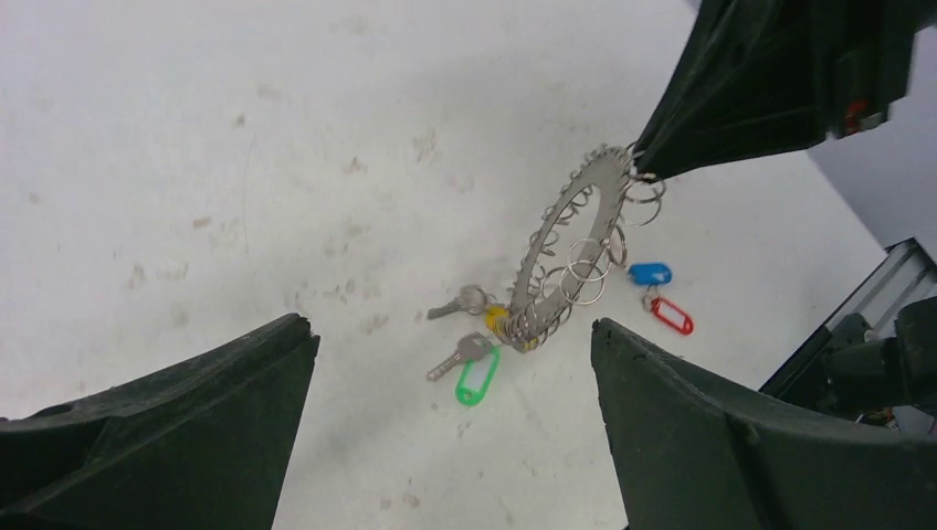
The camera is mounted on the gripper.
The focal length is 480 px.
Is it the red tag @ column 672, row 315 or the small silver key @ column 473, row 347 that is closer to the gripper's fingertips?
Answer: the small silver key
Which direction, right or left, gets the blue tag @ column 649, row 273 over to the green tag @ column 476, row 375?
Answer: left
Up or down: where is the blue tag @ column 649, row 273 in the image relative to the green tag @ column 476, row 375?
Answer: up
